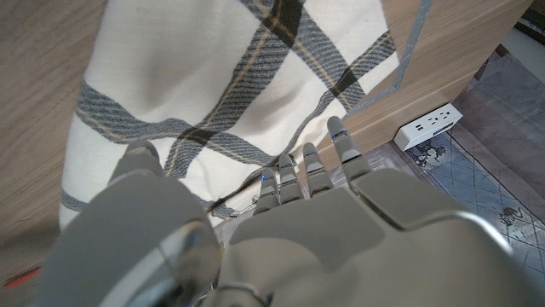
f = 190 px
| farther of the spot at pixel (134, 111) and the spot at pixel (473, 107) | The spot at pixel (473, 107). |
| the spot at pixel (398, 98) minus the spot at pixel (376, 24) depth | 17.2 centimetres. |
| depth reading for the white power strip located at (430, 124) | 50.2 centimetres. |
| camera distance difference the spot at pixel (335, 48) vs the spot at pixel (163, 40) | 8.4 centimetres. |
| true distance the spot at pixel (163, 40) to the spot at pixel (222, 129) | 11.0 centimetres. |
